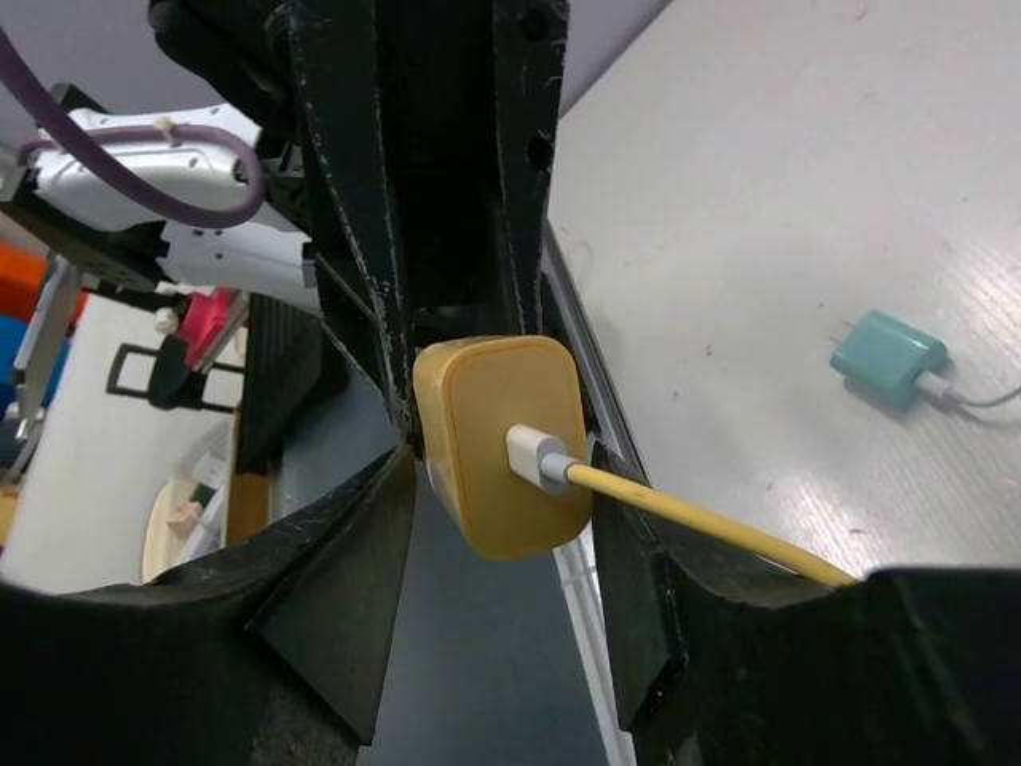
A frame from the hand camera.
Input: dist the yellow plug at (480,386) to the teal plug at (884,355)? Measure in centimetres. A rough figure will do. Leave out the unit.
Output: 31
